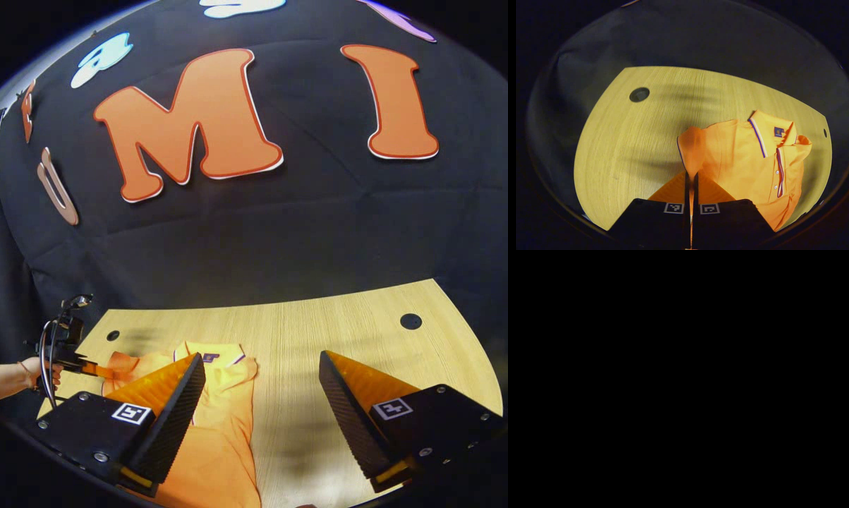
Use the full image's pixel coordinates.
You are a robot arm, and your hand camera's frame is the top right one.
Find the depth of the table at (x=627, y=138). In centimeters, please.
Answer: Somewhere near 22.4 cm.
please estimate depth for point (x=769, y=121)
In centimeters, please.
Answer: The camera is 22.2 cm from point (x=769, y=121).
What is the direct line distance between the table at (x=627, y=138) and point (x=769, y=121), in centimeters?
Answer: 35.3 cm
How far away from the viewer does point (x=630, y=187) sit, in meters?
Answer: 0.173 m or so.
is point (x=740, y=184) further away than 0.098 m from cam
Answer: yes
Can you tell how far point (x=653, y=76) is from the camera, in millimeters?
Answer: 316 mm, roughly.
